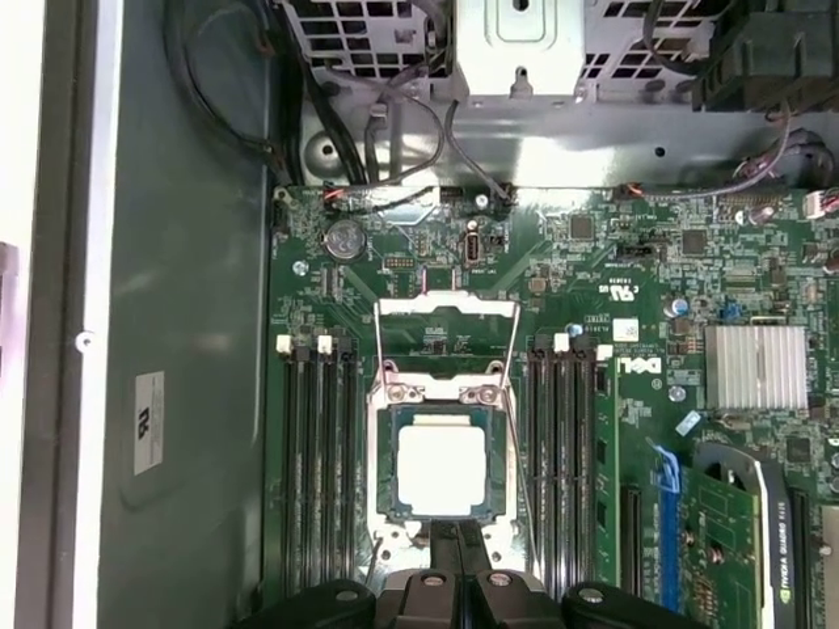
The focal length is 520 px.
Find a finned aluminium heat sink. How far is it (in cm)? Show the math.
Pixel: (757, 368)
Opposite edges: (707, 368), (805, 368)
Size in the image = 805 - 707 = 98 px
Actual size ≈ 4.6 cm
Distance from the camera = focal length * actual size / size in the image = 520 * 4.6 / 98 = 24.4 cm
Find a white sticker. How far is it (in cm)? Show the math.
Pixel: (150, 423)
Opposite edges: (149, 374), (149, 468)
Size in the image = 468 - 374 = 94 px
Actual size ≈ 3.0 cm
Distance from the camera = focal length * actual size / size in the image = 520 * 3.0 / 94 = 16.6 cm
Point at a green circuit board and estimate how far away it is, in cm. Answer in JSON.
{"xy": [551, 264], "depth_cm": 26.9}
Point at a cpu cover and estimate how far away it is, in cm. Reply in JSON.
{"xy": [408, 304], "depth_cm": 26.6}
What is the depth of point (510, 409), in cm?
26.0
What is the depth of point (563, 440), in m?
0.26
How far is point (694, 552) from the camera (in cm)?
23.2
